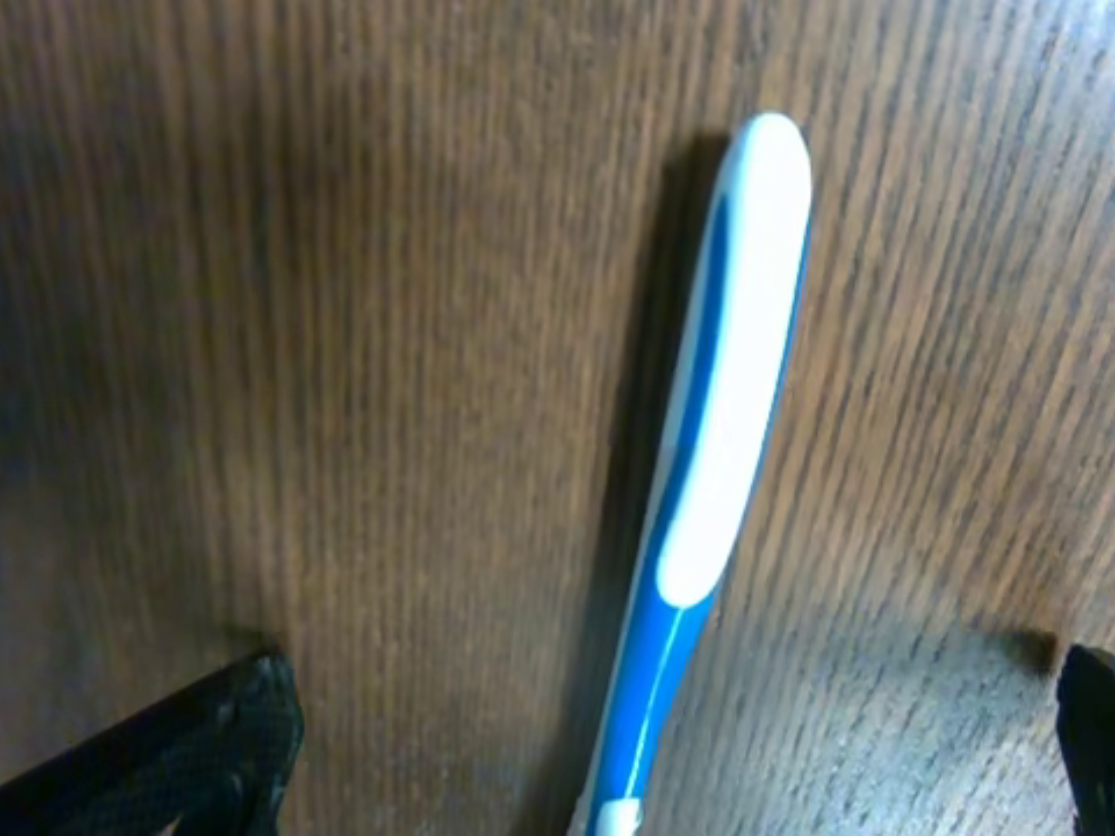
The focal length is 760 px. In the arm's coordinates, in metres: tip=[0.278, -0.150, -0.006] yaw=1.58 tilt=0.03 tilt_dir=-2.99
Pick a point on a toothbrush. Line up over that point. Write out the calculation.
Toothbrush: pixel (718, 430)
Going straight down, the gripper lands at: (658, 692)
Error right in the image ~ 0.005 m
Error up in the image ~ 0.040 m
Image right, in the arm's axes = (cos(yaw), sin(yaw)) = (cos(1.58), sin(1.58)) = (-0.009, 1.000)
Image up, in the arm's axes = (-sin(yaw), cos(yaw)) = (-1.000, -0.009)
Move = error right * image right + error up * image up = 0.005 * (-0.009, 1.000) + 0.040 * (-1.000, -0.009) = (-0.040, 0.005) m
Goal = tip + move = (0.278, -0.150) + (-0.040, 0.005) = (0.238, -0.145) m
Distance to move = sqrt((-0.040)**2 + 0.005**2) = 0.040 m
Lined up to begin with (within 0.02 m)? 0.040 >= 0.02, so no
